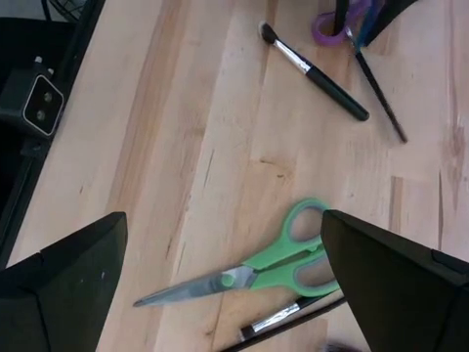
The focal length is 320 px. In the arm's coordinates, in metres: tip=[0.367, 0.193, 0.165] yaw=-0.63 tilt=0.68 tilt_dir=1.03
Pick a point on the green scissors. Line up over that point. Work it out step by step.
Green scissors: pixel (250, 277)
Spot straight below the gripper: (230, 257)
Gap right in the picture ≈ 0.016 m
Gap up in the picture ≈ -0.015 m
Picture right, in the arm's axes = (cos(yaw), sin(yaw)) = (cos(-0.63), sin(-0.63)) = (0.808, -0.589)
Picture up, in the arm's axes = (-sin(yaw), cos(yaw)) = (0.589, 0.808)
Move = gap right * picture right + gap up * picture up = 0.016 * (0.808, -0.589) + (-0.015) * (0.589, 0.808) = (0.004, -0.022) m
New position = tip + move = (0.367, 0.193) + (0.004, -0.022) = (0.371, 0.171) m
Length of the move = sqrt(0.004^2 + (-0.022)^2) = 0.022 m
Lined up before the move (within 0.02 m)? 0.022 >= 0.02, so no
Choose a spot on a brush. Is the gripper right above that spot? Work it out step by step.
Brush: pixel (314, 73)
Spot straight below the gripper: (230, 257)
Gap right in the picture ≈ 0.085 m
Gap up in the picture ≈ 0.172 m
Picture right, in the arm's axes = (cos(yaw), sin(yaw)) = (cos(-0.63), sin(-0.63)) = (0.808, -0.589)
Picture up, in the arm's axes = (-sin(yaw), cos(yaw)) = (0.589, 0.808)
Move = gap right * picture right + gap up * picture up = 0.085 * (0.808, -0.589) + 0.172 * (0.589, 0.808) = (0.170, 0.089) m
New position = tip + move = (0.367, 0.193) + (0.170, 0.089) = (0.537, 0.282) m
Length of the move = sqrt(0.170^2 + 0.089^2) = 0.192 m
Lined up (within 0.02 m)? 0.192 >= 0.02, so no
